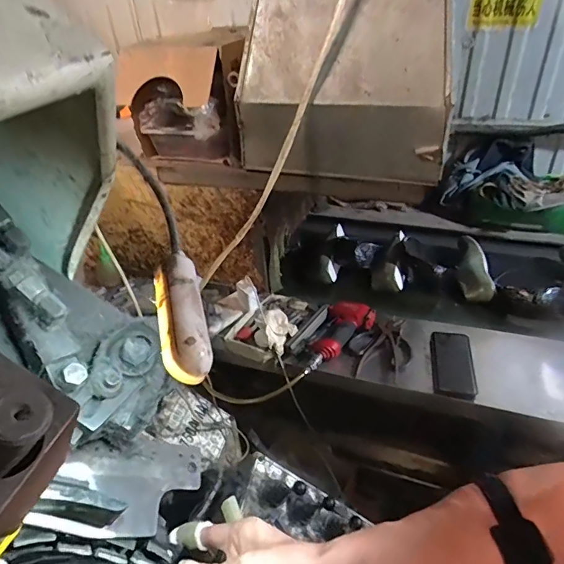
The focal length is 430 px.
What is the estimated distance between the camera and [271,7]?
0.81 meters

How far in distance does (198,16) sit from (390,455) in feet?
4.66

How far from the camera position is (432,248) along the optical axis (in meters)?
1.24

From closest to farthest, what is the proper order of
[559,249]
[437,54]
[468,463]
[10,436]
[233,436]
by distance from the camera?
[10,436] → [437,54] → [233,436] → [559,249] → [468,463]

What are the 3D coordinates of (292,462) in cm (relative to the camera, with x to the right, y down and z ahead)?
(3.2, 55.6, 131.6)

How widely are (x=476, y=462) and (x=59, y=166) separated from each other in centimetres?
139.2

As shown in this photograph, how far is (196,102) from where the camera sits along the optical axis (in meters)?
0.88

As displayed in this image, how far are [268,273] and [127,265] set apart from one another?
1.424ft

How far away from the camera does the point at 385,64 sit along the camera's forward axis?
799 mm

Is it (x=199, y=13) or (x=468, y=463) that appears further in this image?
(x=468, y=463)

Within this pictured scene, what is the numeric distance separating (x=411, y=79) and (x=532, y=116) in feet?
2.23

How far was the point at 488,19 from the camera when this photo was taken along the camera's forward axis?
3.930ft

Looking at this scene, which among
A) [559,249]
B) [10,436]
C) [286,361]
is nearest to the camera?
[10,436]

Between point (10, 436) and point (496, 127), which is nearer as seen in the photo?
point (10, 436)

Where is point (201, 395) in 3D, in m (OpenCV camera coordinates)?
(-0.200, 0.280, 1.056)

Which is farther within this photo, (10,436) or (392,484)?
(392,484)

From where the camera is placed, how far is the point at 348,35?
806 millimetres

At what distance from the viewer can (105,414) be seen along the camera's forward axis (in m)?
0.37

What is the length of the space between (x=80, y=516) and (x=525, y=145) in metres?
1.41

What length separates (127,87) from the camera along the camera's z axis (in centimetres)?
90.8

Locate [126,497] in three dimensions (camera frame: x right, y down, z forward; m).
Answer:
(-0.150, 0.208, 0.411)

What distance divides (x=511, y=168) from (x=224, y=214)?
0.89 meters

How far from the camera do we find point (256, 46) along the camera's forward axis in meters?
0.84
